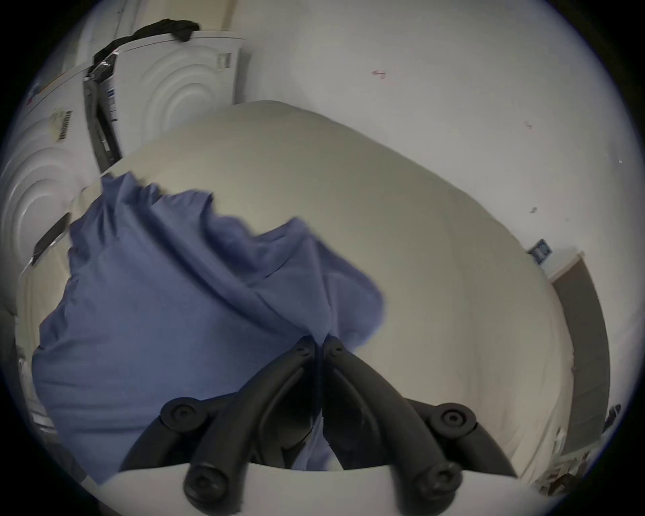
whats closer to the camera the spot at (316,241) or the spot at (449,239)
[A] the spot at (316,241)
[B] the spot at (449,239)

A

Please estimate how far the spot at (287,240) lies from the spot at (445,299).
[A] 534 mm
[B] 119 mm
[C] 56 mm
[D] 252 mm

D

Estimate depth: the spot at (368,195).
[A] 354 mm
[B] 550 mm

A

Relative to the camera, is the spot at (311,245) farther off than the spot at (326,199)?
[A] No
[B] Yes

A

